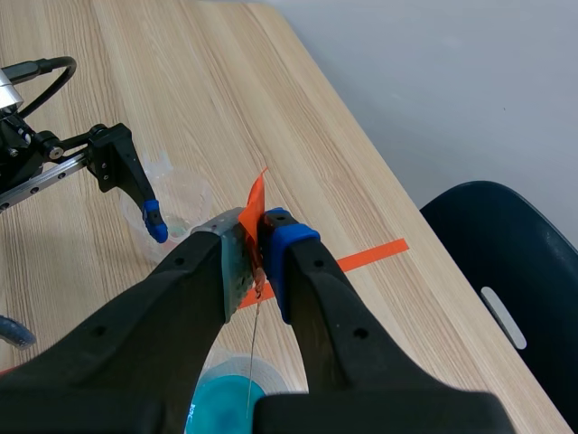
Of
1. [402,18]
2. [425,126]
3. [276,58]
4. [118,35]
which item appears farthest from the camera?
[425,126]

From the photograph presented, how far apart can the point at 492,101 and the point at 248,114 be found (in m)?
0.65

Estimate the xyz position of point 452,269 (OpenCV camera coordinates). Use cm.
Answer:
(24.6, 8.5, 54.5)

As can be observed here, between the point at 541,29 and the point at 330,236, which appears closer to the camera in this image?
the point at 330,236

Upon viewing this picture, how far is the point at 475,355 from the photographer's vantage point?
477mm

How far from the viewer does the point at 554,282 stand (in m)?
0.52

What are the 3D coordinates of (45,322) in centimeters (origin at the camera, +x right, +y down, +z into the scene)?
(-25.9, 11.2, 36.3)

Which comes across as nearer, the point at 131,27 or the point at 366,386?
the point at 366,386

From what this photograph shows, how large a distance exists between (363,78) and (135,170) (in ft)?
2.63

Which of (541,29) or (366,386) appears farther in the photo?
(541,29)

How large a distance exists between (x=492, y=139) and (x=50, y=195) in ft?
3.36

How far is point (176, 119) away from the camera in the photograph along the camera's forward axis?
56.0 centimetres

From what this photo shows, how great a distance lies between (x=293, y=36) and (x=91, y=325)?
0.83m

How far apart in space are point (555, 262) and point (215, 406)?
20.18 inches

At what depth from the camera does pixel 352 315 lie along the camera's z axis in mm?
70

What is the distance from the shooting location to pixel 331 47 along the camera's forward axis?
879 mm

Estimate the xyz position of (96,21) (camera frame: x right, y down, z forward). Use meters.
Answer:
(-0.361, -0.352, 0.634)

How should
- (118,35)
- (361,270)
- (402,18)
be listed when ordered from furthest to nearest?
1. (402,18)
2. (118,35)
3. (361,270)

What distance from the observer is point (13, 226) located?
1.335 ft

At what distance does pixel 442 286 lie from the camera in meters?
0.52

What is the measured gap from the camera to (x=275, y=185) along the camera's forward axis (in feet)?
1.77

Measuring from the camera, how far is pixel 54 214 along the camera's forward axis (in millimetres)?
427

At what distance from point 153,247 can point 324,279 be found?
368 mm
